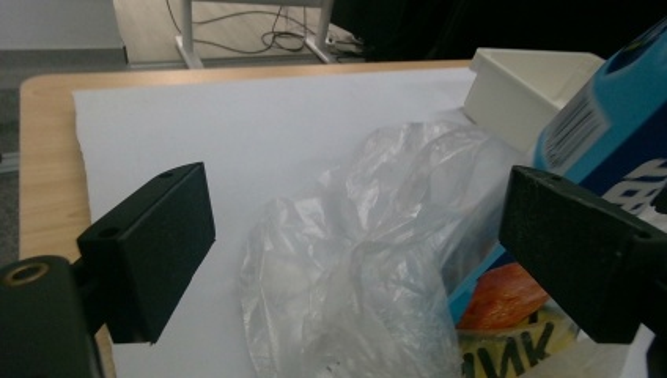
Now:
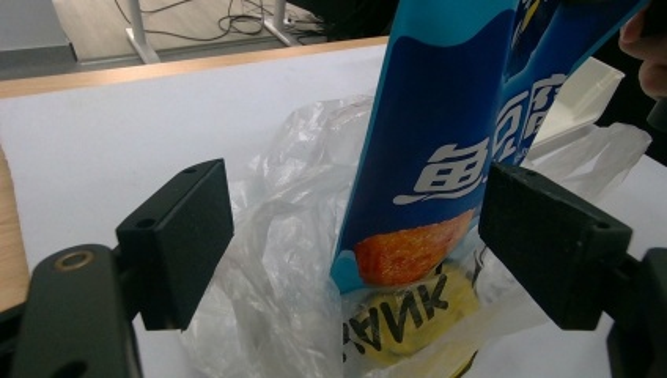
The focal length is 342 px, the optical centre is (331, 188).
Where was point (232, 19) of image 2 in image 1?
[275, 35]
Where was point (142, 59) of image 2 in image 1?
[188, 66]
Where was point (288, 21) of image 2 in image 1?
[329, 41]
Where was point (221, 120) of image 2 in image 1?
[288, 129]
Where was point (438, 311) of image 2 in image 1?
[541, 363]
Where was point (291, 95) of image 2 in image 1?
[357, 110]
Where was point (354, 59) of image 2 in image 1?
[417, 80]
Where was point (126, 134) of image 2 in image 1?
[196, 135]
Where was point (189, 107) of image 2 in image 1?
[257, 114]
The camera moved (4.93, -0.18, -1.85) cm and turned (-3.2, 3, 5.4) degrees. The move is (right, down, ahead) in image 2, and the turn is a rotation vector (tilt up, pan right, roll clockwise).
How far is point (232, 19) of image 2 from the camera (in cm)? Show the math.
Same point in image 1: (275, 35)
Lens distortion: small
Corrected for the turn = (275, 35) rotated by (3.2, -3, -5.4) degrees = (239, 17)
Disparity in x = 239 - 232 = 7 px, too small to triangulate
Depth ≈ 203.8 cm
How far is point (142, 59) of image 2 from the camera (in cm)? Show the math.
Same point in image 1: (188, 66)
Lens distortion: small
Corrected for the turn = (188, 66) rotated by (3.2, -3, -5.4) degrees = (151, 56)
Disparity in x = 151 - 142 = 9 px, too small to triangulate
Depth ≈ 150.8 cm
